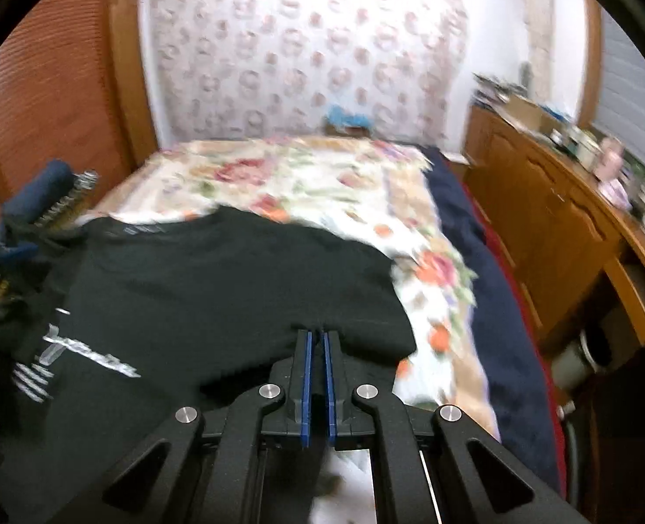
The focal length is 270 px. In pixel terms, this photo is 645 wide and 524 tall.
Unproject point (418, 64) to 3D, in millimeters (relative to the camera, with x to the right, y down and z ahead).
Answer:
(666, -1359, 1461)

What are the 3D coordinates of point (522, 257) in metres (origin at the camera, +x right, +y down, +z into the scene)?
(0.987, -0.030, 1.105)

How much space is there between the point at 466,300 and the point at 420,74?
1711mm

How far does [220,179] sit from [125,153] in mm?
685

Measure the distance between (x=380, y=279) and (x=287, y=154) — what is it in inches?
41.98

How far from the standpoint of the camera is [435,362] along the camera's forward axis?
19.1 cm

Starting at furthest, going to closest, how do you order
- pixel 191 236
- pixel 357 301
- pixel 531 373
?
pixel 531 373
pixel 191 236
pixel 357 301

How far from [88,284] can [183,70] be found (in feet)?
7.242

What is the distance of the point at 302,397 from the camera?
0.073 metres

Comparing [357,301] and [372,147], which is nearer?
[357,301]

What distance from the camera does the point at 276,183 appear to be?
3.152 ft

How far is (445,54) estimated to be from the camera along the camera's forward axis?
1373mm

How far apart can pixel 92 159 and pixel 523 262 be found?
207.8 cm

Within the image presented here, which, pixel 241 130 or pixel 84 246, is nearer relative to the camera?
pixel 84 246

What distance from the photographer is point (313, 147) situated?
1225mm

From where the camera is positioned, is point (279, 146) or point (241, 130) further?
point (241, 130)

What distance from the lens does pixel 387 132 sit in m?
1.820

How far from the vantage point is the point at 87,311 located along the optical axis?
0.198 m

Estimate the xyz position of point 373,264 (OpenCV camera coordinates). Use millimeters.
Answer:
(44, 2, 240)

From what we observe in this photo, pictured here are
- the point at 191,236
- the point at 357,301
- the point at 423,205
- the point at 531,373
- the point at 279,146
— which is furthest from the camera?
the point at 279,146

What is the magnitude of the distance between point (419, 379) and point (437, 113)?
79.84 inches

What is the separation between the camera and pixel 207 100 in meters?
1.749

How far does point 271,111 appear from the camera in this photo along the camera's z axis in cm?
180.0
